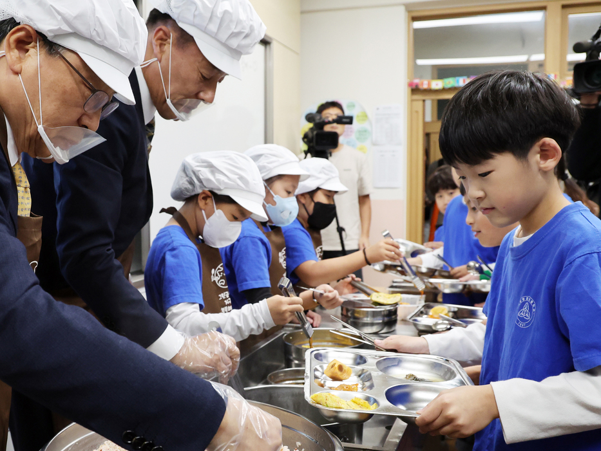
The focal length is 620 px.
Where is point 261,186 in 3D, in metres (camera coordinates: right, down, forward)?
(-0.13, -0.13, 2.03)

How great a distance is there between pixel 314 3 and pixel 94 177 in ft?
15.9

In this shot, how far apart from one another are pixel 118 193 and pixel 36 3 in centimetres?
53

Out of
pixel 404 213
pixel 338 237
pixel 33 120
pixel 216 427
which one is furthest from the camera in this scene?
pixel 404 213

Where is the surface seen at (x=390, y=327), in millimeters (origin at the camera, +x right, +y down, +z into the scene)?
(311, 360, 2188)

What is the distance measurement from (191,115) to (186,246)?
44cm

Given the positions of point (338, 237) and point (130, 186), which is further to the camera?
point (338, 237)

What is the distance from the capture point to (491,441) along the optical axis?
45.6 inches

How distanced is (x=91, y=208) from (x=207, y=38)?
502 mm

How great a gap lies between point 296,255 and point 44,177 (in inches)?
63.1

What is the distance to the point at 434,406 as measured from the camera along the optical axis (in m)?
0.98

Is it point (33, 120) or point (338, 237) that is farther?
point (338, 237)

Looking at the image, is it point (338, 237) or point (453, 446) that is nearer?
point (453, 446)

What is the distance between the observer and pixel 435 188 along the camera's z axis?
4.19 meters

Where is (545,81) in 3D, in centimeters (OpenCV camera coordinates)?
(43, -25, 116)

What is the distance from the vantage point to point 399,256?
2.67 metres

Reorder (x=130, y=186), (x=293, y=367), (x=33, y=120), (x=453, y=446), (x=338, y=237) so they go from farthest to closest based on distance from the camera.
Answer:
1. (x=338, y=237)
2. (x=453, y=446)
3. (x=293, y=367)
4. (x=130, y=186)
5. (x=33, y=120)

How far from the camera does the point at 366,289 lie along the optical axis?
2802 millimetres

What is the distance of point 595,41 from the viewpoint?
7.80ft

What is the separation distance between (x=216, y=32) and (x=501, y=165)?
745 mm

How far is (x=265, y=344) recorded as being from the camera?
1.85 meters

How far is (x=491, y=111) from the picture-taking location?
1111 mm

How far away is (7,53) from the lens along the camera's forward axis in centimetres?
87
